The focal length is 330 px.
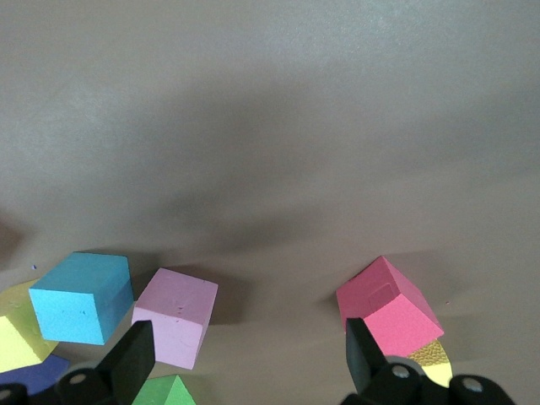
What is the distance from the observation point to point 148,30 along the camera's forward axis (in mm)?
249

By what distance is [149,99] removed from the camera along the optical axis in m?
0.269

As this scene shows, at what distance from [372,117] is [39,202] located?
12.58 inches

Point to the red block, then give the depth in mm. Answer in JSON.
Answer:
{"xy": [388, 305], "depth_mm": 264}

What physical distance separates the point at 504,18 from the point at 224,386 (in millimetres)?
454

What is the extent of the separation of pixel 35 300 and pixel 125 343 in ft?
0.721

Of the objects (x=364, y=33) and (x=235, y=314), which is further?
(x=235, y=314)

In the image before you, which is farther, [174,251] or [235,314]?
[235,314]

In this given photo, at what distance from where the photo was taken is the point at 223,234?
1.031 feet

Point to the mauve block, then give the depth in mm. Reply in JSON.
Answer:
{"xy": [175, 314], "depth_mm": 286}

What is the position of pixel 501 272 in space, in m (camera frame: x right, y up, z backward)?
(0.221, -0.066, -0.311)

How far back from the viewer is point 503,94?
25.0cm

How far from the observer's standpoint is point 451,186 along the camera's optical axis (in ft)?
0.921

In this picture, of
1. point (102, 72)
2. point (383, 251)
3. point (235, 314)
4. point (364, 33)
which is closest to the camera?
point (364, 33)

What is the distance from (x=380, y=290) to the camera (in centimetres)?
28.0

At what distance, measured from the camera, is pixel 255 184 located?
0.292 meters

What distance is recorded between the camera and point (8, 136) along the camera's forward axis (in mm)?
291

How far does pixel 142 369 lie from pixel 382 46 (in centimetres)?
25.5

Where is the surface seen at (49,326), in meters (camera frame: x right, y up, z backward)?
(-0.203, -0.111, -0.295)
